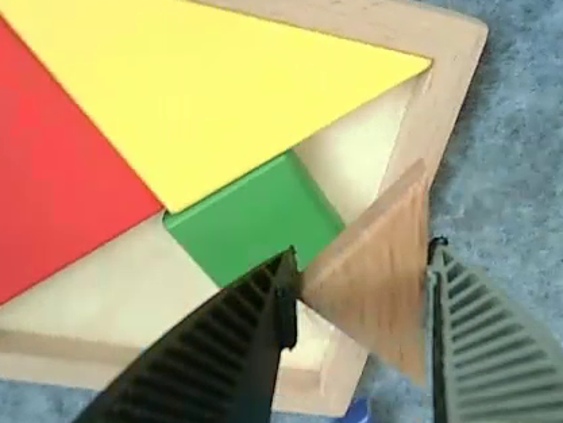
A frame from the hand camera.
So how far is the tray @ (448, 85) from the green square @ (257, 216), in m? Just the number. 0.054
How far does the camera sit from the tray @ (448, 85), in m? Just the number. 0.130
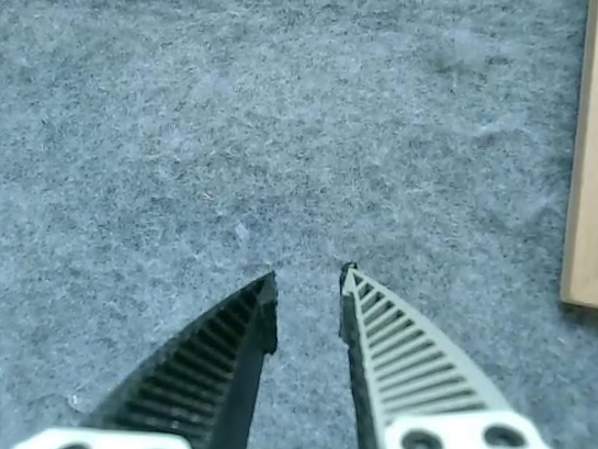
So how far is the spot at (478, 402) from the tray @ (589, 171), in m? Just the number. 0.105
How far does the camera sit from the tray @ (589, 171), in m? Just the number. 0.153
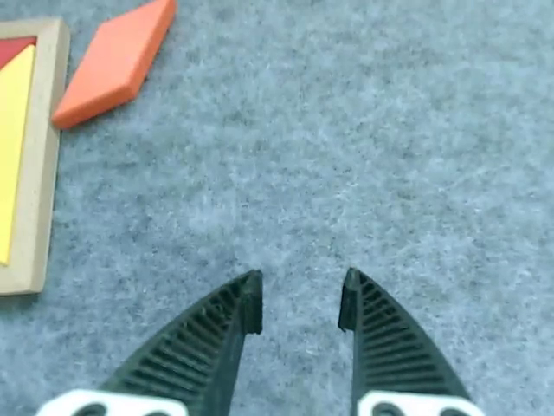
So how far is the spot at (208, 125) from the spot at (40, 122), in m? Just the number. 0.067
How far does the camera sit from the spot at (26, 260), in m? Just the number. 0.144
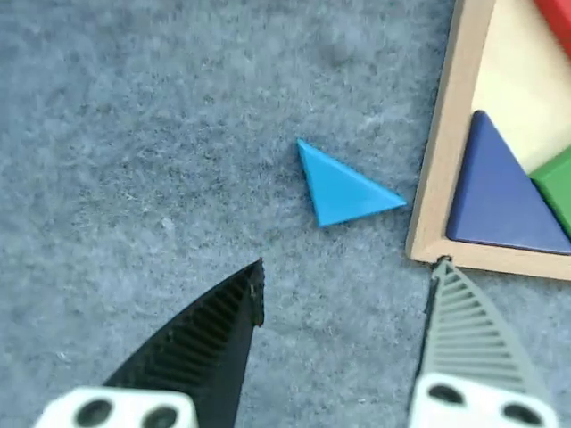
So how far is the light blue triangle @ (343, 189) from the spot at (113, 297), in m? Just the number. 0.107
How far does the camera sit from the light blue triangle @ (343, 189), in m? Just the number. 0.150
